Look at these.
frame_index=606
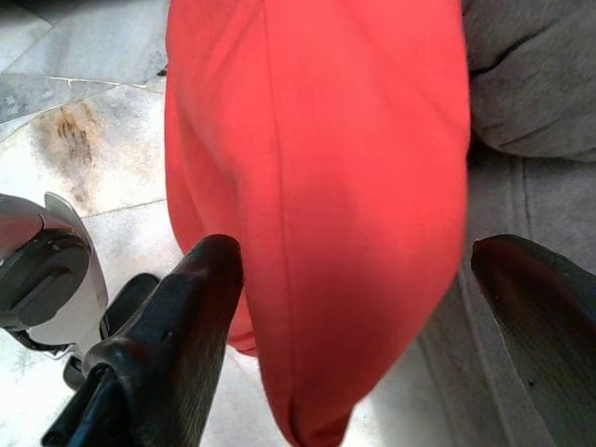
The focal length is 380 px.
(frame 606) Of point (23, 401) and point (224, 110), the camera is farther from point (23, 401).
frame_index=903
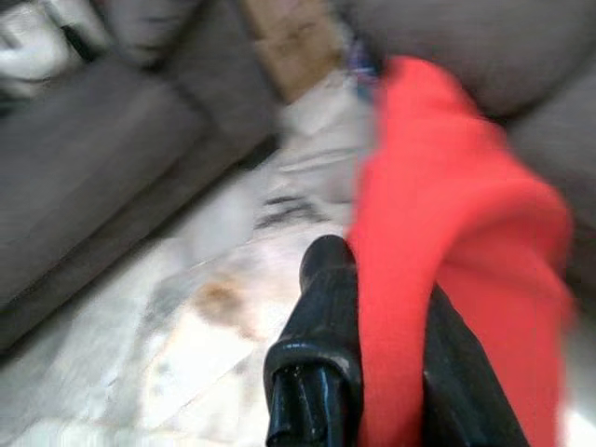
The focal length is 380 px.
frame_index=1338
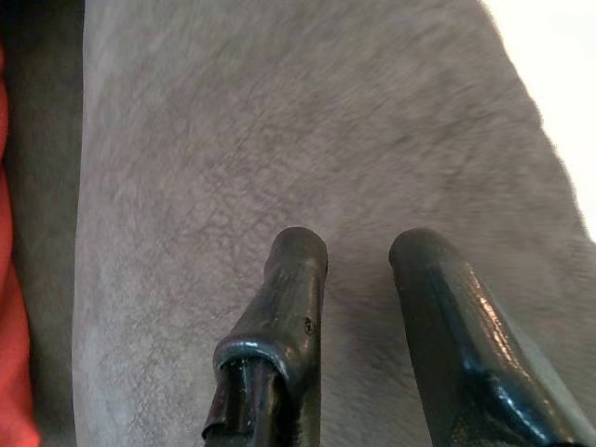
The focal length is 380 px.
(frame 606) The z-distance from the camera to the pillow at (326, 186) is 0.079 m.
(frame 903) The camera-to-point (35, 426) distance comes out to 0.995 m.
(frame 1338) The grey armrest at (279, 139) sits 0.140 m from the camera.
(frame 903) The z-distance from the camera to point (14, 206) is 0.859 m.
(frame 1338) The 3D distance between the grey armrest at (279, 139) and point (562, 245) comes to 0.096 m.
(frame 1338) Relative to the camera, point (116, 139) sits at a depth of 0.186 m.
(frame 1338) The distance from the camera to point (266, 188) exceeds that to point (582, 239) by 0.033 m.
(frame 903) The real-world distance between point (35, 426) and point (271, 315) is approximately 0.715 m.
